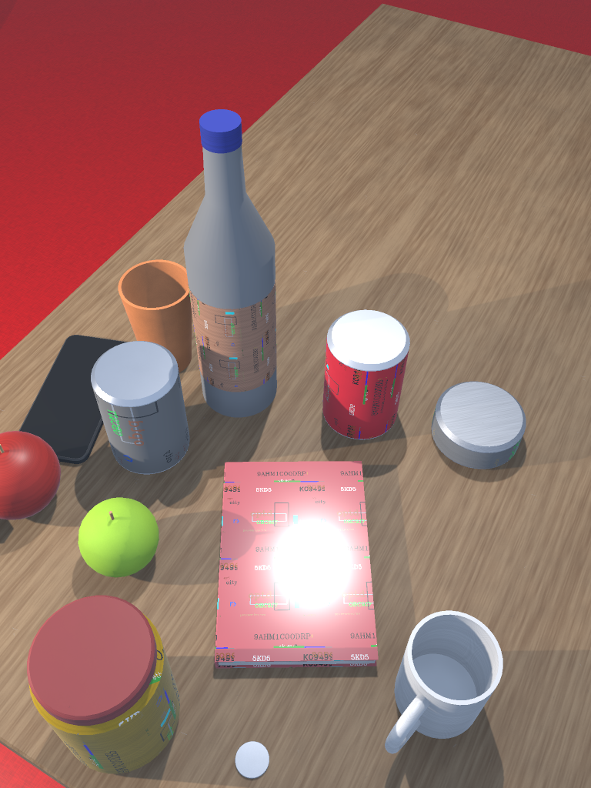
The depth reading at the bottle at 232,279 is 61.3 cm.
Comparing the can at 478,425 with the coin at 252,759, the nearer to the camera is the coin.
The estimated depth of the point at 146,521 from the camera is 62.3 cm.
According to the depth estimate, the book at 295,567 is 63.8 cm from the camera.
